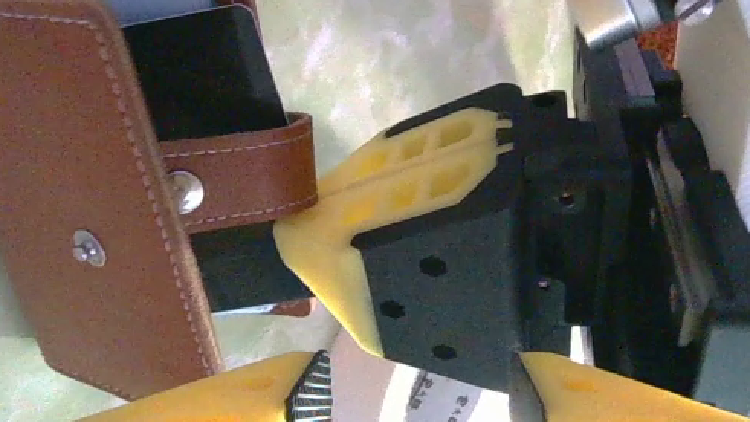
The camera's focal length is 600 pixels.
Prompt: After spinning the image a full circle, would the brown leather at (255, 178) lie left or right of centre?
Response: Left

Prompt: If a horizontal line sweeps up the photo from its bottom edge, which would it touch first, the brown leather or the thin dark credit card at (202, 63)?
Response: The brown leather

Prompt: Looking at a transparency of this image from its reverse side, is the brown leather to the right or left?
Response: Right

